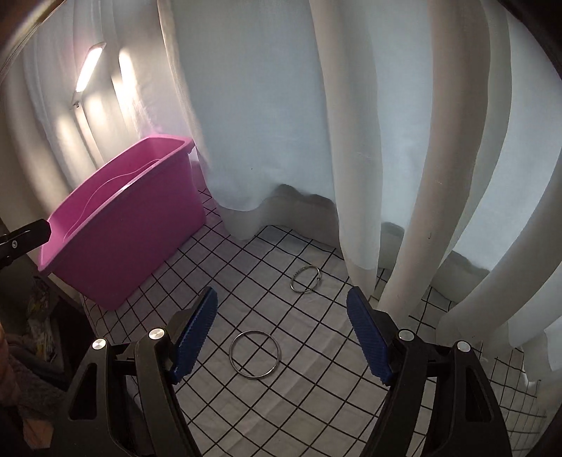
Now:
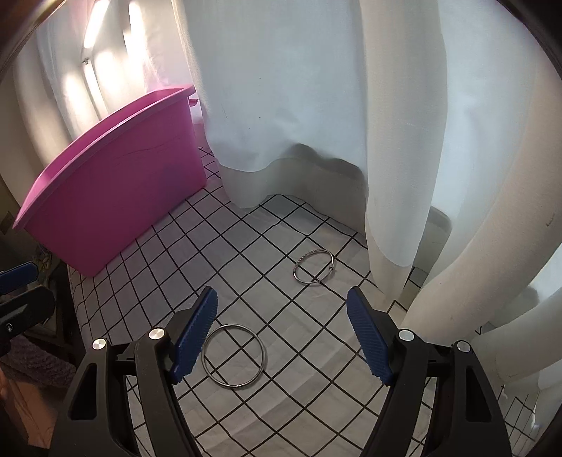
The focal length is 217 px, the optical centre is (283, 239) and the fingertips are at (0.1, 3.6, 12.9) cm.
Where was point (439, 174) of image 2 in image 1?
[390, 199]
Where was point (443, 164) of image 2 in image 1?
[392, 191]
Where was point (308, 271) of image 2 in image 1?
[302, 283]
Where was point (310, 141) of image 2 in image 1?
[292, 181]
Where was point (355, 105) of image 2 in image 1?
[324, 154]
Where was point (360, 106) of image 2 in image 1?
[327, 154]
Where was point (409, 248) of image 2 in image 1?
[370, 255]
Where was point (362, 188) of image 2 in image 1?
[334, 214]
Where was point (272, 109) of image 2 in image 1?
[260, 159]
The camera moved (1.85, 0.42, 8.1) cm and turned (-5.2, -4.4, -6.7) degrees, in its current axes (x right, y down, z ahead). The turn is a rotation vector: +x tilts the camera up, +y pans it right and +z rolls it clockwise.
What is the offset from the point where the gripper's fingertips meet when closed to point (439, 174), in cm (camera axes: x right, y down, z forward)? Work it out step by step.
In image 1: (390, 199)
Lens distortion: too large to triangulate
Depth: about 16.0 cm
Right of the camera: about 15.0 cm
Down from the camera: about -6.2 cm
Offset = (right, down, depth) - fingertips = (15.0, -6.2, 16.0) - (0.1, 3.6, 12.9) = (14.9, -9.8, 3.1) cm
Between the fingers? no
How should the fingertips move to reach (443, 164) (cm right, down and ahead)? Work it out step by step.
In image 1: (392, 191)
Lens distortion: too large to triangulate
Depth: about 15.1 cm
Right of the camera: about 14.8 cm
Down from the camera: about -6.9 cm
Offset = (right, down, depth) - fingertips = (14.8, -6.9, 15.1) - (0.1, 3.6, 12.9) = (14.7, -10.5, 2.2) cm
Between the fingers? no
